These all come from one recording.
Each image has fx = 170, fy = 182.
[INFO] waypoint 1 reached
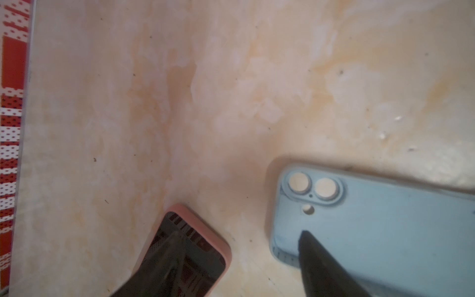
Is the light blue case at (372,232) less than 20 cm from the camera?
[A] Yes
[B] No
[A] Yes
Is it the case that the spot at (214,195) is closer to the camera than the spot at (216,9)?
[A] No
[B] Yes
[A] No
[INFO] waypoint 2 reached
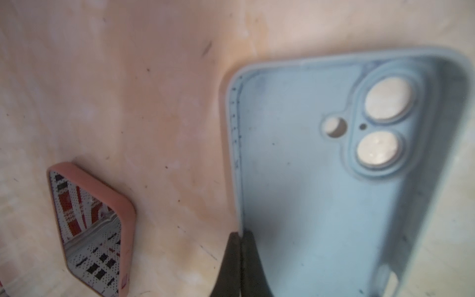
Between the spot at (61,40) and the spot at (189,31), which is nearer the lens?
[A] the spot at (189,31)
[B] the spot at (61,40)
[A] the spot at (189,31)
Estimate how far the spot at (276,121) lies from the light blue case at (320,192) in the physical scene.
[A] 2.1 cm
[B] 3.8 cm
[B] 3.8 cm
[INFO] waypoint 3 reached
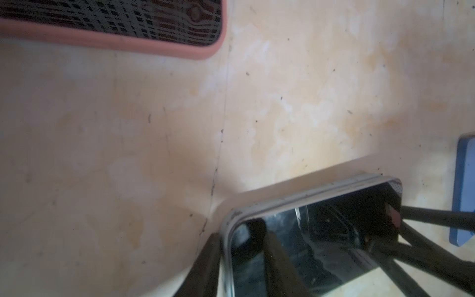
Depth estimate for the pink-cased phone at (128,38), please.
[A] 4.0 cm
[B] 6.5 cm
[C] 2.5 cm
[B] 6.5 cm
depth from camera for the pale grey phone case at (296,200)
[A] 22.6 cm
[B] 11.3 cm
[B] 11.3 cm
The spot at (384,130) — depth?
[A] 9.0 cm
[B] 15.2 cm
[B] 15.2 cm
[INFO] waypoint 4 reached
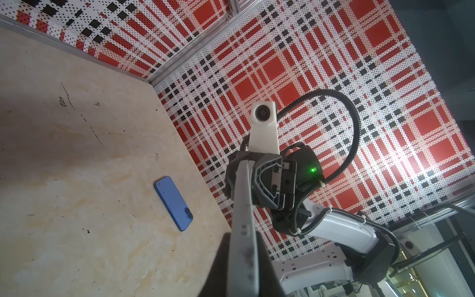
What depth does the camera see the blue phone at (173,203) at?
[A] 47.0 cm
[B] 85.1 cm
[A] 47.0 cm
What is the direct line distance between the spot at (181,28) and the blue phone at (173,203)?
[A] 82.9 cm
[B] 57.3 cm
[B] 57.3 cm
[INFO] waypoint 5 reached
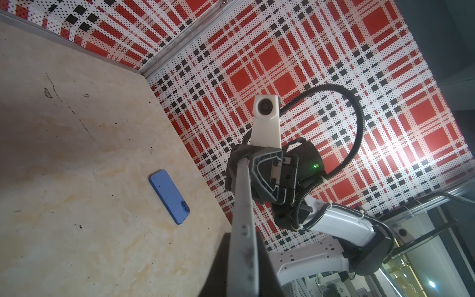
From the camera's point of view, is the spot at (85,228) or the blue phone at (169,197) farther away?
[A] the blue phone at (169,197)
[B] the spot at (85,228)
[A] the blue phone at (169,197)
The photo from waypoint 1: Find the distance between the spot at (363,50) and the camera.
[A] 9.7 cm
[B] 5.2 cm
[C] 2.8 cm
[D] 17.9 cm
[A] 9.7 cm
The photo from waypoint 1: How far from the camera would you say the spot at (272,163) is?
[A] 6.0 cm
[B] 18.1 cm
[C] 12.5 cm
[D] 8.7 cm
[C] 12.5 cm
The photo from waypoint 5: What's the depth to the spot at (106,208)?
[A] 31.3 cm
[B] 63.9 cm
[A] 31.3 cm
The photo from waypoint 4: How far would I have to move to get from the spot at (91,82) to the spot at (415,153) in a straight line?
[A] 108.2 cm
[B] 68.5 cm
[A] 108.2 cm
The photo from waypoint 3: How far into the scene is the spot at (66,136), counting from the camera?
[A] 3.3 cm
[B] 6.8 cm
[B] 6.8 cm
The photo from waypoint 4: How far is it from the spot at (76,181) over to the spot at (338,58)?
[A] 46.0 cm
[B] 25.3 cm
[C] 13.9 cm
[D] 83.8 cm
[D] 83.8 cm
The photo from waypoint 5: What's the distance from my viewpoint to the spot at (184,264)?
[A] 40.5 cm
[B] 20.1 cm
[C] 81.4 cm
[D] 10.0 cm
[A] 40.5 cm
